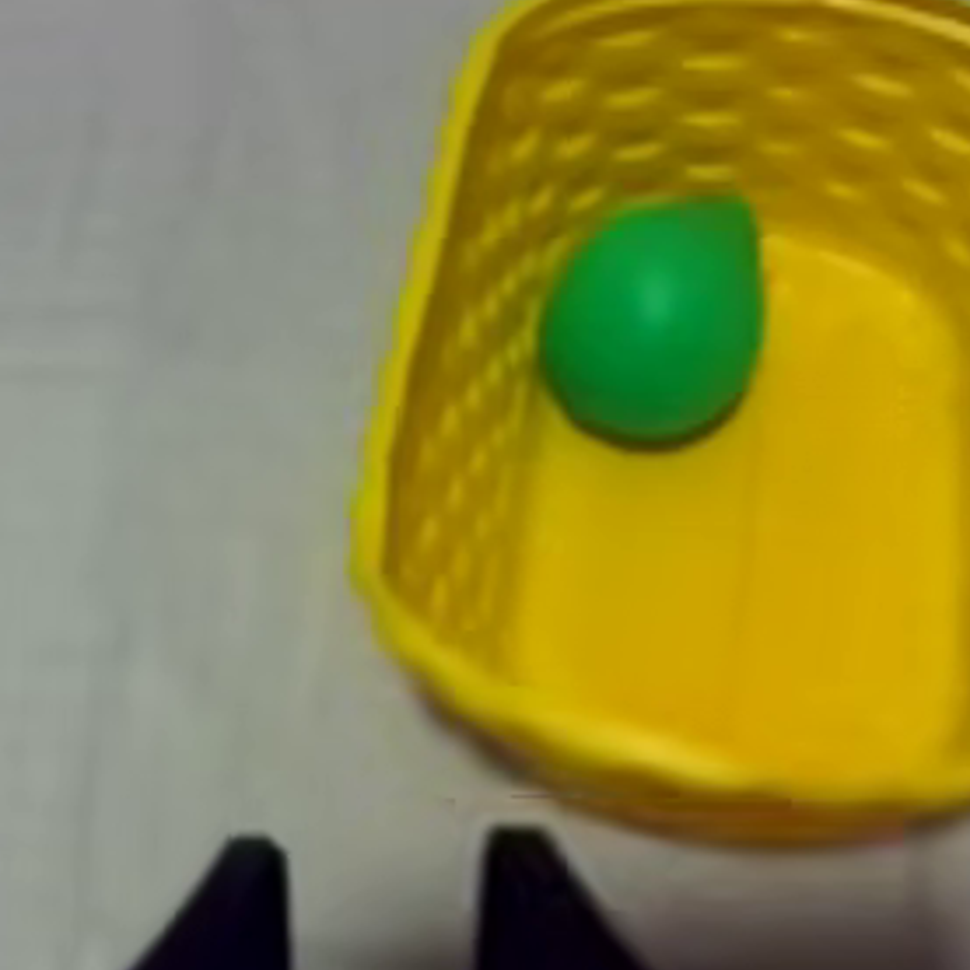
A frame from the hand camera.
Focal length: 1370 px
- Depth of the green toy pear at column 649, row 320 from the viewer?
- ~0.355m
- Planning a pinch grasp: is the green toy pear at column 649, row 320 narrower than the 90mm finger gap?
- yes
